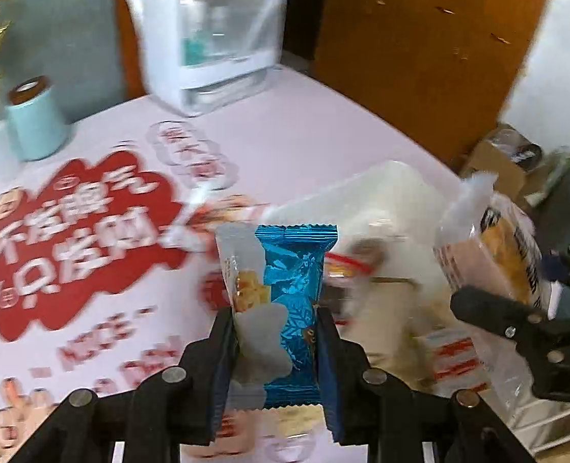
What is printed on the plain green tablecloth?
The cloth is white and red, not plain green.
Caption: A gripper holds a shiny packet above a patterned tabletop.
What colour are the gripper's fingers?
Black
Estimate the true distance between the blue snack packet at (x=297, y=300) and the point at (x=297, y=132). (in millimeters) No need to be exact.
510 millimeters
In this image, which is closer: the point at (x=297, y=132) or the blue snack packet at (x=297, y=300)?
The blue snack packet
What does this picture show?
A black gripper holds a shiny blue and silver packet over a table with a red and white patterned cover, beside a pale bag with packaged items in it.
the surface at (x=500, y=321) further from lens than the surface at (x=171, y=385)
Yes
